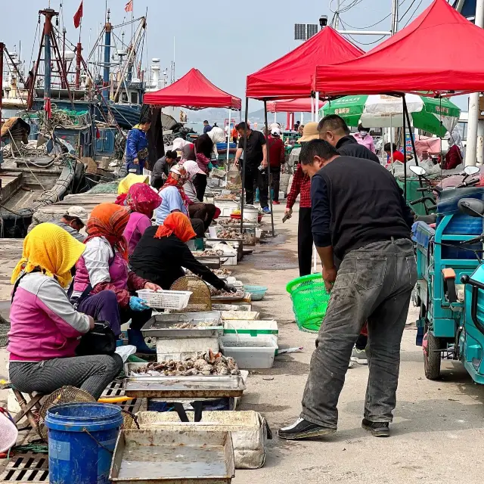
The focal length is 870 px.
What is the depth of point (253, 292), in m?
10.641
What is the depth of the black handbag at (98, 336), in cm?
555.5
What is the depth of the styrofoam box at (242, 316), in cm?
843.0
